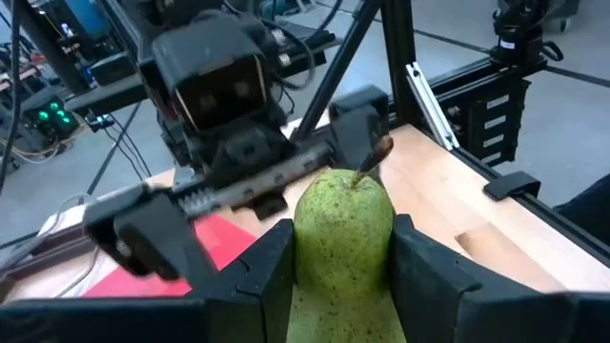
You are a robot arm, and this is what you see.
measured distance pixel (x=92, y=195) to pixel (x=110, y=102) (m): 2.07
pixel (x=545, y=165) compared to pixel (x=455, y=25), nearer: pixel (x=545, y=165)
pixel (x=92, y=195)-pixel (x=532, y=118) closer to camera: pixel (x=532, y=118)
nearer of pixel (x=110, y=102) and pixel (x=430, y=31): pixel (x=110, y=102)
